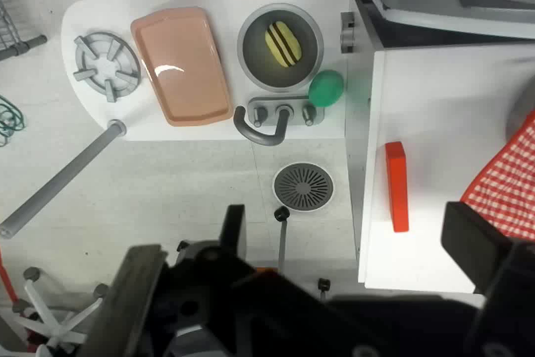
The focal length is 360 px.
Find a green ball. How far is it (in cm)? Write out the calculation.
Location: (328, 83)
Edges: (326, 70), (326, 106)
Size in pixels = 106 − 70 = 36 px
True size ≈ 6.6 cm
Depth = focal length × true size / size in pixels = 360 × 6.6 / 36 = 66.0 cm
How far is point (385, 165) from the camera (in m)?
0.363
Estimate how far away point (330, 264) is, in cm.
162.8
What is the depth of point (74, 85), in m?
0.780
